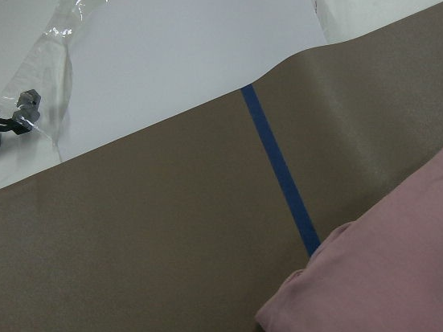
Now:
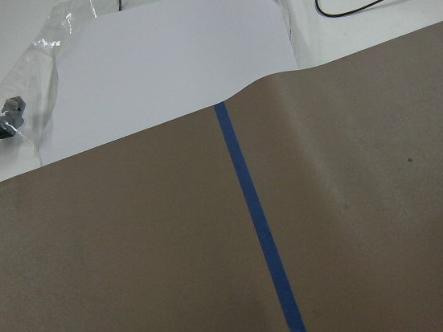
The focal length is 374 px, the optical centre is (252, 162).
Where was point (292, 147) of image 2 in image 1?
[331, 131]
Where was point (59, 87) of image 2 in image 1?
[73, 77]
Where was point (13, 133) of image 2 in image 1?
[29, 128]
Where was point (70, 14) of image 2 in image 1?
[80, 0]
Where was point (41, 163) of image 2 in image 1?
[61, 158]
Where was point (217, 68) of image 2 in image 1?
[238, 48]
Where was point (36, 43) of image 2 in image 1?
[47, 32]
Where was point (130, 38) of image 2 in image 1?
[144, 22]
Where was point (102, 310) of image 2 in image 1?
[134, 317]
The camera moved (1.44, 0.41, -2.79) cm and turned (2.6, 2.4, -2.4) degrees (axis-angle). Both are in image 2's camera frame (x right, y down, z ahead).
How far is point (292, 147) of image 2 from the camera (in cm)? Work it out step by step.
Same point in image 1: (331, 131)
Lens distortion: small
Without the rotation = (331, 131) rotated by (-2.6, -2.4, 2.4) degrees = (315, 151)
Shift in x = 315 − 292 = 23 px
Pixels from centre = 315 − 252 = 63 px
Depth = (focal length × move right − pixels from centre × move ahead) / shift = (374 × 1.44 − 63 × (-2.79)) / 23 = (538.56 − (-175.77)) / 23 = 714.33 / 23 = 31.1 cm
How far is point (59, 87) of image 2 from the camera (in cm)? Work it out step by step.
Same point in image 1: (73, 77)
Lens distortion: small
Without the rotation = (73, 77) rotated by (-2.6, -2.4, 2.4) degrees = (59, 85)
Shift in y = 85 − 87 = -2 px, too small to triangulate
Depth ≈ 53.6 cm
